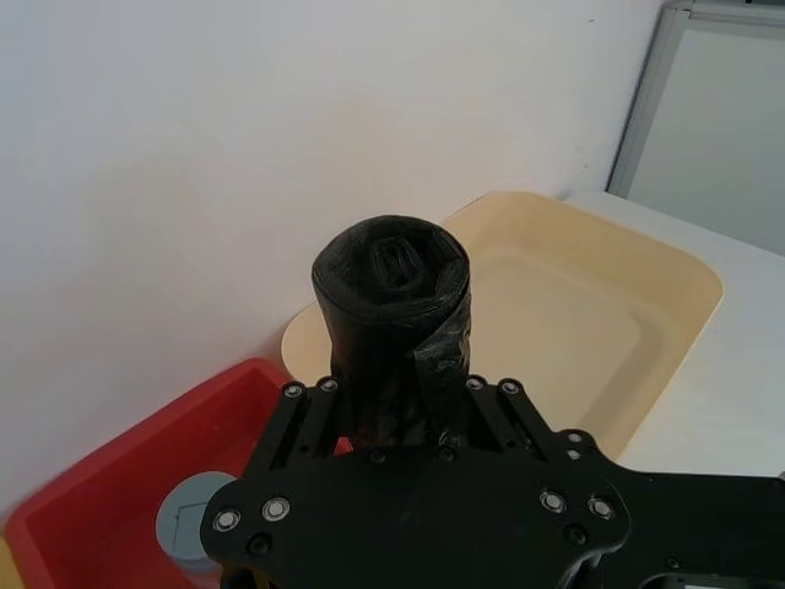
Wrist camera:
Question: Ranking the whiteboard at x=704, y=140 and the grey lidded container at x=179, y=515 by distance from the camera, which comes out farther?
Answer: The whiteboard.

